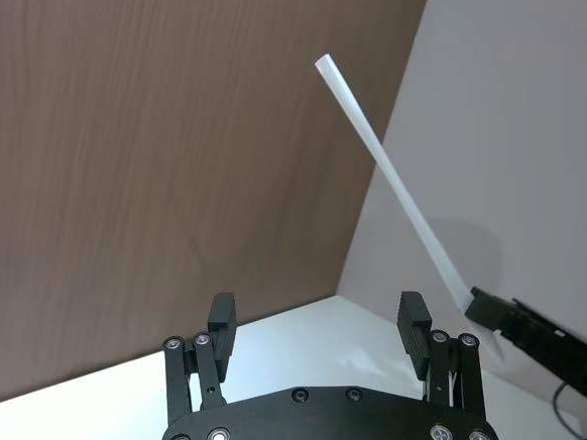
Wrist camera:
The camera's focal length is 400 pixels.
- Depth to the spot at (x=468, y=79), please.
- 71.5 centimeters
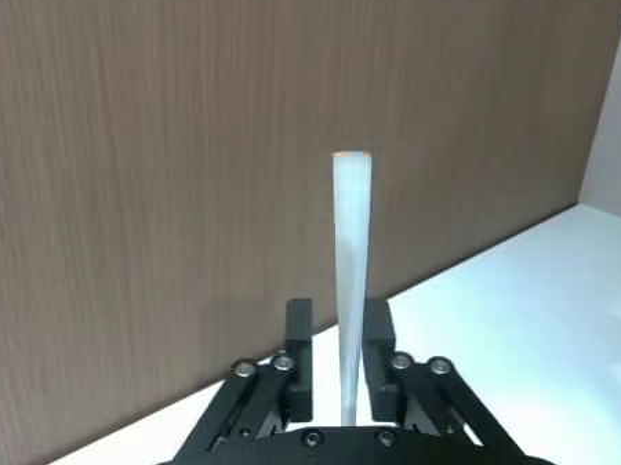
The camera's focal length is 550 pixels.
- Depth to the straw @ (x=351, y=271), please.
- 15.4 centimeters
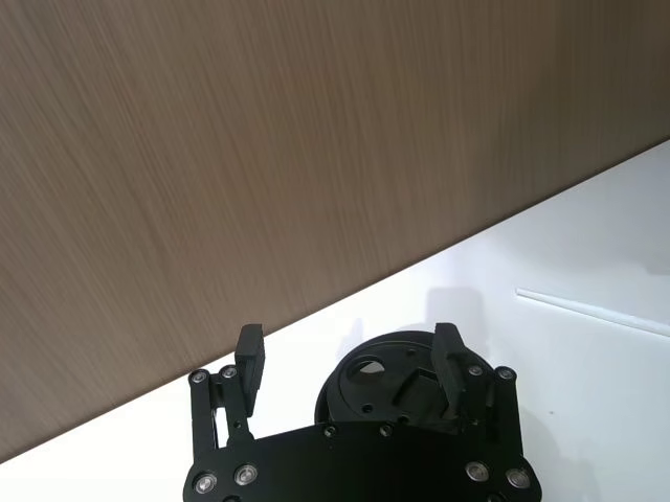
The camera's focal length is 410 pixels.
- Depth to the lid @ (x=379, y=379), please.
- 19.4 centimeters
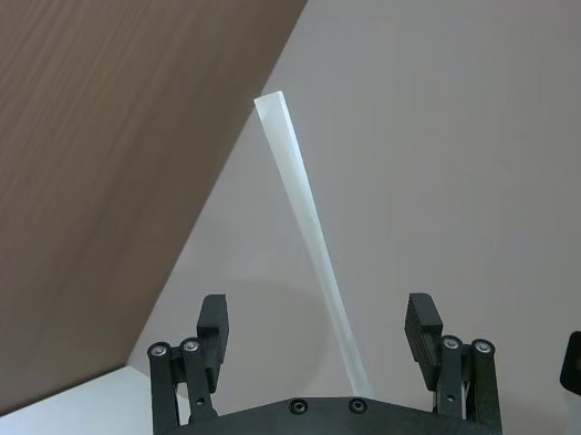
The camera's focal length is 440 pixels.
- Depth to the spot at (x=334, y=401), please.
- 14.0 centimeters
